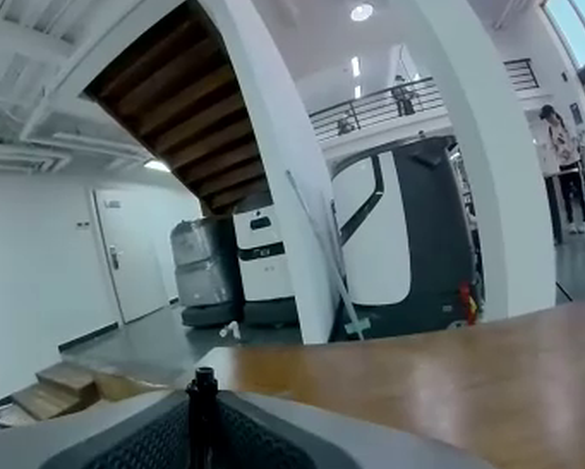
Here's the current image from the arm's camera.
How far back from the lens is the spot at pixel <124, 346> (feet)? ~6.4 feet
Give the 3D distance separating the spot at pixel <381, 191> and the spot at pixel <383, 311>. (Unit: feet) ~1.9 feet
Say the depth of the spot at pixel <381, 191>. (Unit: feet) ~4.4 feet
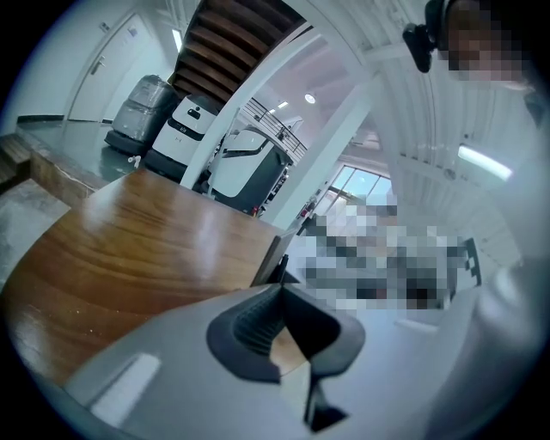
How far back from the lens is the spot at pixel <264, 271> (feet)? ~0.4 feet
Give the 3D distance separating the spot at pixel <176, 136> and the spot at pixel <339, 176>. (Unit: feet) ~26.4 feet
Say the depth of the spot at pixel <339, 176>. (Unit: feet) ~23.6 feet
